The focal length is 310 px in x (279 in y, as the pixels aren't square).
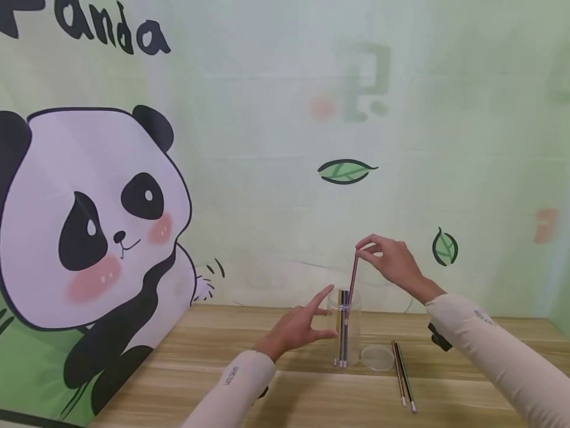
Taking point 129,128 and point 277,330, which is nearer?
point 277,330

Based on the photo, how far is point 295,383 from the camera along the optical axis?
63.3cm

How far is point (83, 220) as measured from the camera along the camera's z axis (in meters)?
0.510

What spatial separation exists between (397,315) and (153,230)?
68.1 centimetres

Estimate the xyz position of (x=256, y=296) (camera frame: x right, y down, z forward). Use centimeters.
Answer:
(-8.1, 26.7, 91.1)

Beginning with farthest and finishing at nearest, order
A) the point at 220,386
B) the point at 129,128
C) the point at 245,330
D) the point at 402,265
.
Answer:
the point at 245,330, the point at 129,128, the point at 402,265, the point at 220,386

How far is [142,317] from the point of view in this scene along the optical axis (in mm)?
704

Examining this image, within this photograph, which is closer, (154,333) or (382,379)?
(382,379)

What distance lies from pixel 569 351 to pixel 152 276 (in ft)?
3.274

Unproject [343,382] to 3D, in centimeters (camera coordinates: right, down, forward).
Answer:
(12.1, 38.7, 62.7)

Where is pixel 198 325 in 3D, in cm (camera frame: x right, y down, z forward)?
(-23.1, 33.5, 86.7)

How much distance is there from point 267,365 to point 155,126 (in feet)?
1.938

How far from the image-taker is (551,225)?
2.137 ft

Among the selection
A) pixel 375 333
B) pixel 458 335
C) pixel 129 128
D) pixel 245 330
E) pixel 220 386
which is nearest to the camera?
pixel 458 335

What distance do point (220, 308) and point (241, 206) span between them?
0.364 meters

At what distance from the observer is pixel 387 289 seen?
2.774 ft

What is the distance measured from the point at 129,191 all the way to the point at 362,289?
25.23 inches

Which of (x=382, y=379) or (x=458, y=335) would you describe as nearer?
(x=458, y=335)

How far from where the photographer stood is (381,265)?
0.535 metres

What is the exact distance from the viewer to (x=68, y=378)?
54.4 cm

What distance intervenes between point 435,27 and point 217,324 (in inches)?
37.12

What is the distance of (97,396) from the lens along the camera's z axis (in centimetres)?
61.4

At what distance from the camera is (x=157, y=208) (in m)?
0.746
